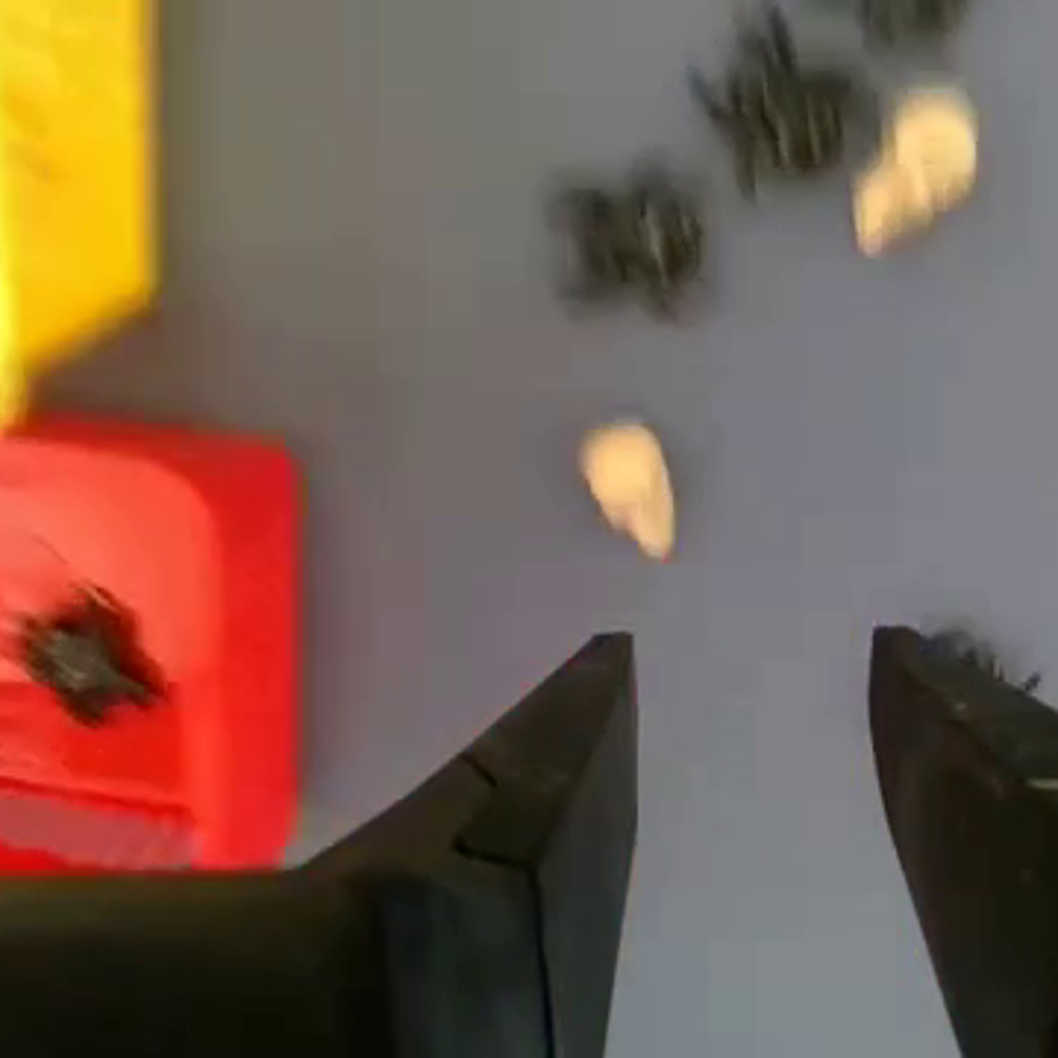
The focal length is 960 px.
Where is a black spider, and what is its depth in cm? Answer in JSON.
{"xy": [83, 653], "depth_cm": 20.6}
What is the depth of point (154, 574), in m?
0.202
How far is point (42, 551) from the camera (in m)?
0.203
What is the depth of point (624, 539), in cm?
19.2
